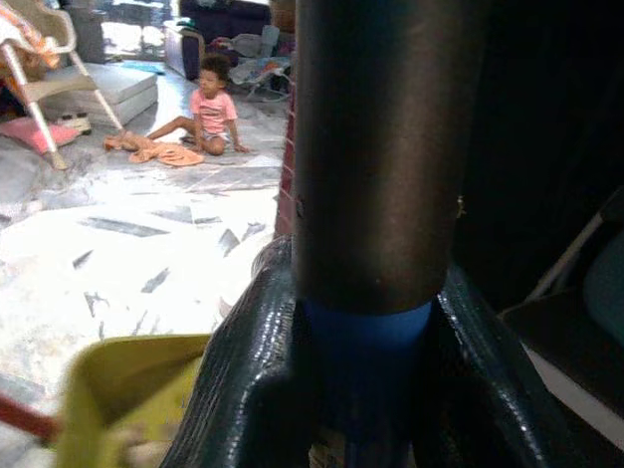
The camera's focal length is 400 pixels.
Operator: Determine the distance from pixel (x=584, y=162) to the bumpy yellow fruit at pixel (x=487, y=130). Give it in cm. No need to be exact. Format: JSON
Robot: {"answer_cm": null}
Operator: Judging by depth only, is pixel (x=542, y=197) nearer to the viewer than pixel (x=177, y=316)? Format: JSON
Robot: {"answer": true}
